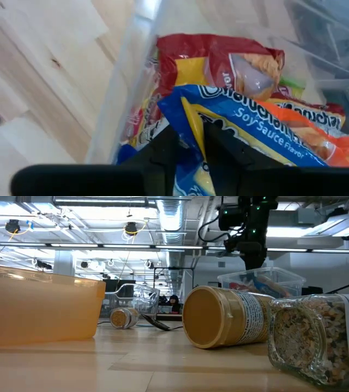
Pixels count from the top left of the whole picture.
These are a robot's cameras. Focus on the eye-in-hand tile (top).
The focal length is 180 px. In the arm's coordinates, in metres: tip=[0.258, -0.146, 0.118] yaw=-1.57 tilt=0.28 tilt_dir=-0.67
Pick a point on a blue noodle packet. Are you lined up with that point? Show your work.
Blue noodle packet: at (256, 128)
Where the gripper would land: (191, 129)
Gap right in the image ≈ 0.037 m
Gap up in the image ≈ 0.002 m
Image right, in the arm's axes = (cos(yaw), sin(yaw)) = (cos(-1.57), sin(-1.57)) = (0.001, -1.000)
Image up, in the arm's axes = (-sin(yaw), cos(yaw)) = (1.000, 0.001)
Move = gap right × image right + gap up × image up = 0.037 × (0.001, -1.000) + 0.002 × (1.000, 0.001) = (0.002, -0.037) m
Target = tip + move = (0.258, -0.146) + (0.002, -0.037) = (0.260, -0.183) m
Distance to move = √(0.002² + (-0.037)²) = 0.037 m
Lined up (within 0.02 m)? 0.037 ≥ 0.02, so no
